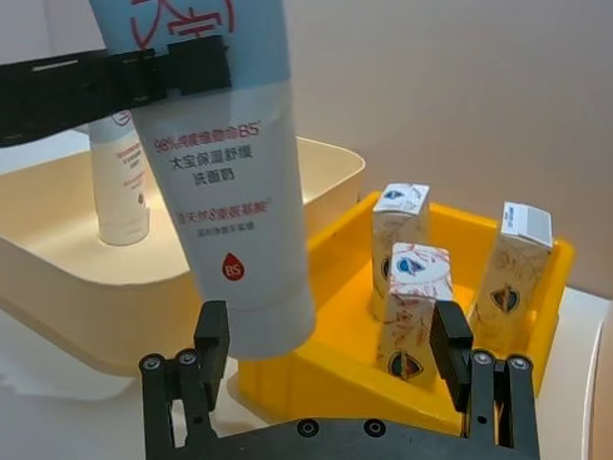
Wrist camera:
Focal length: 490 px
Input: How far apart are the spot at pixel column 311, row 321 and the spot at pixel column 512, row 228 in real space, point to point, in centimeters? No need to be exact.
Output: approx 19 cm
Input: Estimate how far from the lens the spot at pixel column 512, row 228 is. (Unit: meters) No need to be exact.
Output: About 0.35 m from the camera.
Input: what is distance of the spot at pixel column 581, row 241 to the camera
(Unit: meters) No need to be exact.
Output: Estimated at 0.46 m.
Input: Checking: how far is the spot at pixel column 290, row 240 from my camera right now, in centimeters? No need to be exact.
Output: The camera is 20 cm from the spot at pixel column 290, row 240.
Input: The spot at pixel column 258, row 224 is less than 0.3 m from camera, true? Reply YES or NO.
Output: YES
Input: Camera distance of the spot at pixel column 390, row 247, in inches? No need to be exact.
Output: Depth: 15 in.
